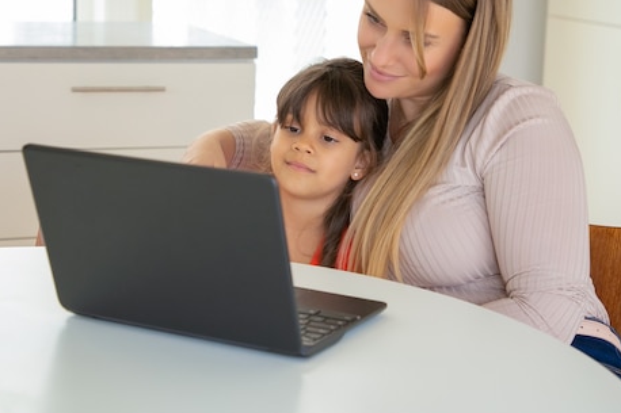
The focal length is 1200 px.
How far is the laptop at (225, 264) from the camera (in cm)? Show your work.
Endpoints: (47, 257), (386, 305)
True size ≈ 31.5 cm
Size in the image = sqrt((386 - 47)^2 + (305 - 257)^2) = 342 px
Depth = focal length * true size / size in the image = 1200 * 31.5 / 342 = 110.5 cm
